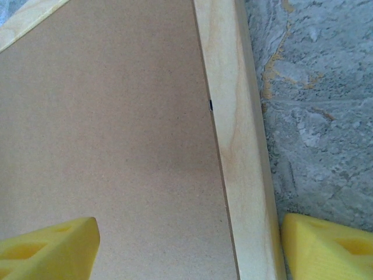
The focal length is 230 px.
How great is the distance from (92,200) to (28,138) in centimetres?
9.9

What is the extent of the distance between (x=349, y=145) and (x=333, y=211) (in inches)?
1.01

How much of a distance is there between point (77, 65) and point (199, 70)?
0.103 m

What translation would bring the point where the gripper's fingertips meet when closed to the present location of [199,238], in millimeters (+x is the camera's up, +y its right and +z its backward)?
(-21, 6, -36)

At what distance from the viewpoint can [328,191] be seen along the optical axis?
8.5cm

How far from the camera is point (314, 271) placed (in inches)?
2.84

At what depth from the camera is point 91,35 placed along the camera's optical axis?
159 millimetres

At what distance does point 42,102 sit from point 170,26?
0.447ft

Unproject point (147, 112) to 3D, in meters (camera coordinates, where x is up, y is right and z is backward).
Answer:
(0.017, -0.025, -0.142)

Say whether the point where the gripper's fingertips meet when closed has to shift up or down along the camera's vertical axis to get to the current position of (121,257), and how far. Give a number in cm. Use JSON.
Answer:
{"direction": "down", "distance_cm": 4.5}

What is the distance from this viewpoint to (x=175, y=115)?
13.2 cm

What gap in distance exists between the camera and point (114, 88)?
0.153 meters

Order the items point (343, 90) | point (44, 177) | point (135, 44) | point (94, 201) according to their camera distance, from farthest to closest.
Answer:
point (44, 177) → point (94, 201) → point (135, 44) → point (343, 90)

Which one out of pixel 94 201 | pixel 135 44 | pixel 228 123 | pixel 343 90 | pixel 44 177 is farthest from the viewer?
pixel 44 177

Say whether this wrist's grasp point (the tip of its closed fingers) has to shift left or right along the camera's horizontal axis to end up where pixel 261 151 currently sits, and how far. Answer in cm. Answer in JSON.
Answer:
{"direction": "right", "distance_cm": 3.0}

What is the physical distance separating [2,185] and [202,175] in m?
0.241

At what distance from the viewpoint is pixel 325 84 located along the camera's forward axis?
0.081 meters

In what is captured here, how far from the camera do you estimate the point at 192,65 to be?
0.406 ft

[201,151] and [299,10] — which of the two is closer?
[299,10]

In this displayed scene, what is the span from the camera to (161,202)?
0.460 feet

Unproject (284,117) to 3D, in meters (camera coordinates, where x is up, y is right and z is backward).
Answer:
(0.009, 0.038, -0.090)

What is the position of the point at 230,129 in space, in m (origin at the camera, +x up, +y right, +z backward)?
(0.005, 0.021, -0.112)

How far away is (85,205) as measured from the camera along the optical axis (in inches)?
6.64

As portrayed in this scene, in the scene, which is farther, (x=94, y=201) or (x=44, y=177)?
(x=44, y=177)

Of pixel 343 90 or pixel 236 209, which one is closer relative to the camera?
pixel 343 90

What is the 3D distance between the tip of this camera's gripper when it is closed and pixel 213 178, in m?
0.035

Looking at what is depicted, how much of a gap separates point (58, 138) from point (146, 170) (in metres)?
0.091
